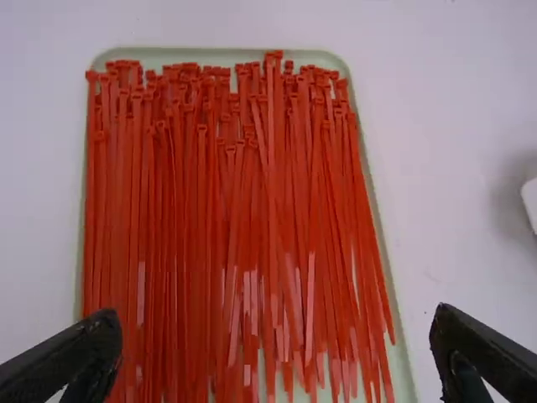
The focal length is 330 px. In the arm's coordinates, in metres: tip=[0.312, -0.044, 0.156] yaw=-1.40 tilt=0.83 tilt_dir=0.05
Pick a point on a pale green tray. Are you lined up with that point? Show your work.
Pale green tray: pixel (152, 58)
Where the gripper would land if it went straight down: (248, 326)
Error right in the picture ≈ -0.104 m
Error up in the picture ≈ 0.253 m
Picture right, in the arm's axes = (cos(yaw), sin(yaw)) = (cos(-1.40), sin(-1.40)) = (0.170, -0.985)
Picture up, in the arm's axes = (-sin(yaw), cos(yaw)) = (0.985, 0.170)
Move = error right * picture right + error up * picture up = -0.104 * (0.170, -0.985) + 0.253 * (0.985, 0.170) = (0.232, 0.145) m
Goal = tip + move = (0.312, -0.044) + (0.232, 0.145) = (0.544, 0.101) m
Distance to move = sqrt(0.232^2 + 0.145^2) = 0.274 m
Lined up (within 0.02 m)? 0.274 >= 0.02, so no
